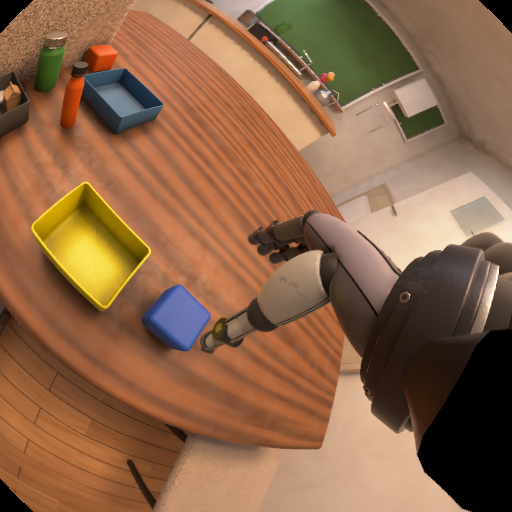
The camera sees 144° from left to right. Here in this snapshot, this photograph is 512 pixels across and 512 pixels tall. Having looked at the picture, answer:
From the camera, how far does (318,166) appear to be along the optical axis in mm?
3343

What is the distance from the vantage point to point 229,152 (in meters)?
0.534

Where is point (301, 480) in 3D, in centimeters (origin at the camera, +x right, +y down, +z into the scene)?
(32.1, 158.3, 78.1)

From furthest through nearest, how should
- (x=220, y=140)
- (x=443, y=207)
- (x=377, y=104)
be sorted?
1. (x=377, y=104)
2. (x=443, y=207)
3. (x=220, y=140)

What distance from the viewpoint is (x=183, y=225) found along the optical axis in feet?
1.178

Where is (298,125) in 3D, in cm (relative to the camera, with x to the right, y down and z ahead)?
(39.6, -121.7, 161.1)

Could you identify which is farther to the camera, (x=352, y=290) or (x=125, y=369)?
(x=125, y=369)

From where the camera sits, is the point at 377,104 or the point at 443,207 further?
the point at 377,104

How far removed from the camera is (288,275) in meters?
0.083

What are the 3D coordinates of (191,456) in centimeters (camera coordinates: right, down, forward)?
(-19.7, 61.3, 38.6)

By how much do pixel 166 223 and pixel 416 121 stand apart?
3797 millimetres

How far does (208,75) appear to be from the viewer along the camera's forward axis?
0.616 metres

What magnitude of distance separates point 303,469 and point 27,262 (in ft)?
5.877

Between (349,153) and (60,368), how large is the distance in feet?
13.598

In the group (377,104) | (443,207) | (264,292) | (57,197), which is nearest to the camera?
(264,292)

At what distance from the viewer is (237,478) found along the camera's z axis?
426 millimetres

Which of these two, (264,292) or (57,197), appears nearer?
(264,292)

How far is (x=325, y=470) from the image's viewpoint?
769 mm

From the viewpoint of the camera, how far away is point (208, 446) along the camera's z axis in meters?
0.436

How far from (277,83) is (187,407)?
6.995ft

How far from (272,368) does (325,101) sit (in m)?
2.946

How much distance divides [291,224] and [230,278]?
0.950 ft

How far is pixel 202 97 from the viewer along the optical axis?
0.531 metres
